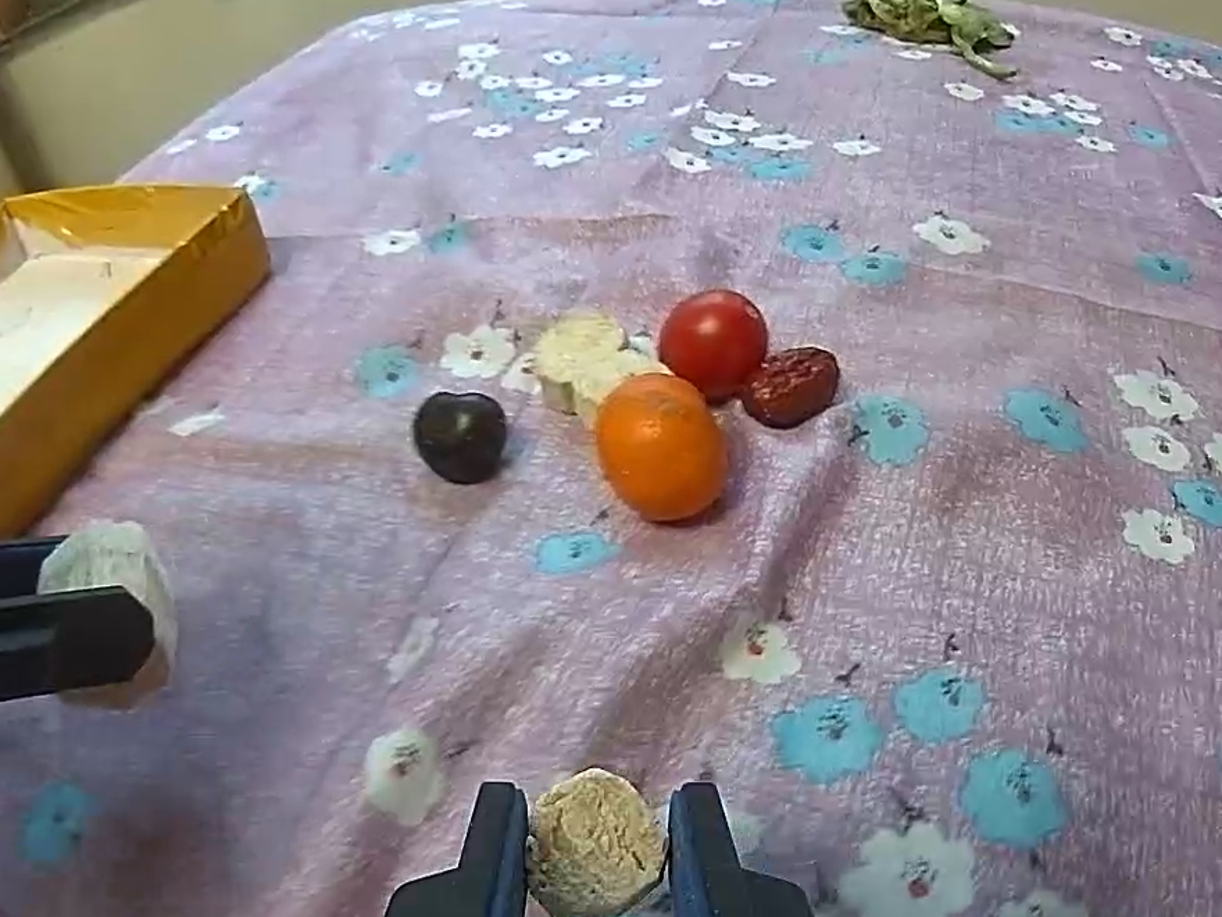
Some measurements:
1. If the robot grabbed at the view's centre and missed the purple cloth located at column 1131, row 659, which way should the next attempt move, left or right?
Right.
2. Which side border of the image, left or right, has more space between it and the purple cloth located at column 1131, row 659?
Left.
